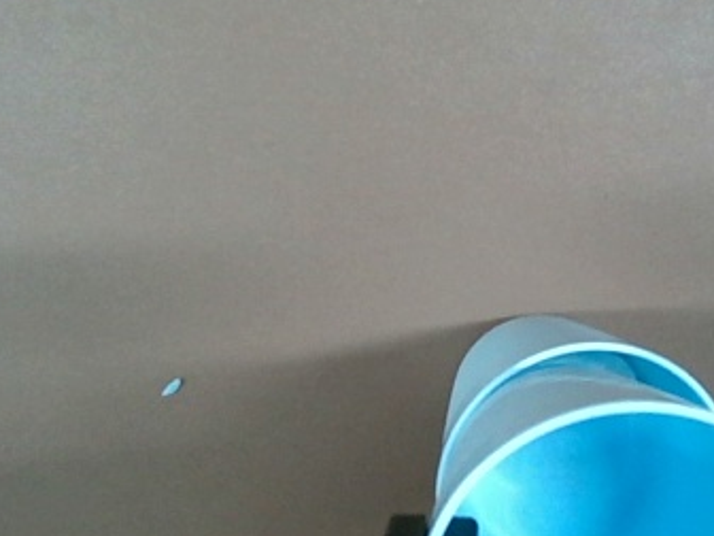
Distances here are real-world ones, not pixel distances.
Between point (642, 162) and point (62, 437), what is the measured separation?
0.212m

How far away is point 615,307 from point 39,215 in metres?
0.189

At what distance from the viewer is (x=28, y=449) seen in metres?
0.289

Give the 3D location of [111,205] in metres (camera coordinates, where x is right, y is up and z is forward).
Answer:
(-0.076, 0.020, 0.275)

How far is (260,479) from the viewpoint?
11.29 inches

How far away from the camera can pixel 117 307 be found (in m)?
0.280

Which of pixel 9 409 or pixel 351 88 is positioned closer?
pixel 351 88

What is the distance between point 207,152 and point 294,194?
3.0cm

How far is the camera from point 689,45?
0.257 meters

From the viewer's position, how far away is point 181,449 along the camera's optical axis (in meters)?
0.286

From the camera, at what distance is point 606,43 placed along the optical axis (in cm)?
25.8

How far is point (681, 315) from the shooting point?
10.66 inches

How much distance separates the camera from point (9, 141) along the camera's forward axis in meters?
0.273

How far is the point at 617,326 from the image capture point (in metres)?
0.273

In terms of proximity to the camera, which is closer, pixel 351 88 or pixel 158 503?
pixel 351 88

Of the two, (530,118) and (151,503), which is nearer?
(530,118)

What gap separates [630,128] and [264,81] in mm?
118

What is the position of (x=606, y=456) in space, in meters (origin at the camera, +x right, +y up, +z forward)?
(0.069, -0.052, 0.220)

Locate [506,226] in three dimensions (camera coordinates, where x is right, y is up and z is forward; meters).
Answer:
(0.050, 0.014, 0.269)

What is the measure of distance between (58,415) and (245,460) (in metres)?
0.062

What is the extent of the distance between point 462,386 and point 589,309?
59mm
